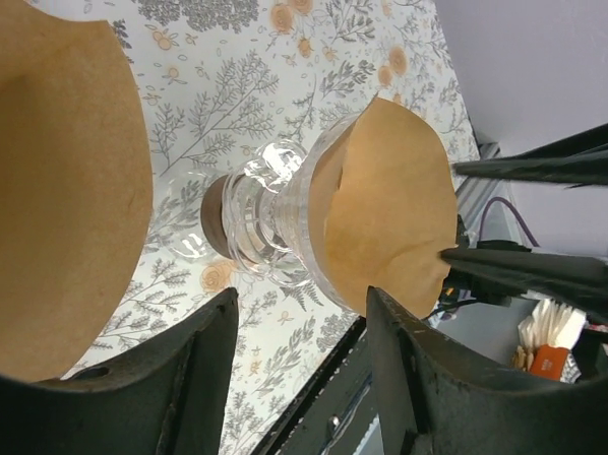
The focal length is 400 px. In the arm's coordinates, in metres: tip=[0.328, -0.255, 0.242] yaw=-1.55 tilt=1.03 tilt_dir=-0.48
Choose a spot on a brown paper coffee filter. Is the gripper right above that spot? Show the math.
Brown paper coffee filter: pixel (63, 165)
Spot straight below the gripper: (125, 265)
Offset right in the picture ≈ -0.075 m
Offset up in the picture ≈ 0.043 m
Picture right, in the arm's axes = (cos(yaw), sin(yaw)) = (cos(-1.55), sin(-1.55)) = (0.021, -1.000)
Picture up, in the arm's axes = (-sin(yaw), cos(yaw)) = (1.000, 0.021)
Move = offset right × picture right + offset up × picture up = -0.075 × (0.021, -1.000) + 0.043 × (1.000, 0.021) = (0.041, 0.076) m
New position = tip + move = (0.328, -0.255) + (0.041, 0.076) = (0.369, -0.179) m
Length of the move = √(0.041² + 0.076²) = 0.086 m
Lined up (within 0.02 m)? 0.086 ≥ 0.02, so no
